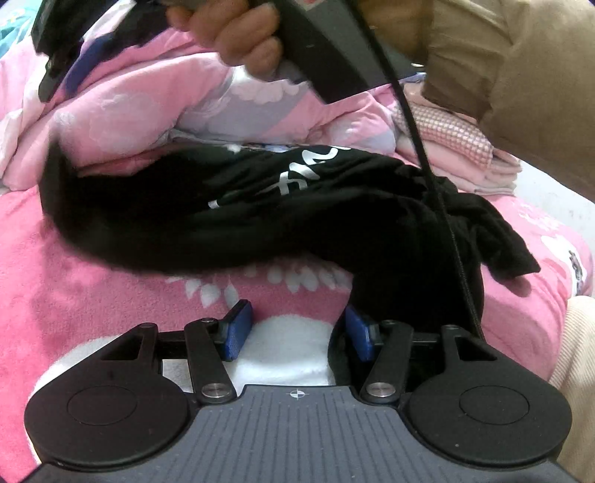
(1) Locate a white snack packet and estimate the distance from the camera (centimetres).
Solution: No white snack packet in this image.
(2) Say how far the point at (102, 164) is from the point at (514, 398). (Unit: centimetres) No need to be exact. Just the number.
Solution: 47
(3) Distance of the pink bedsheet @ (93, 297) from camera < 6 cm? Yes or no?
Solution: No.
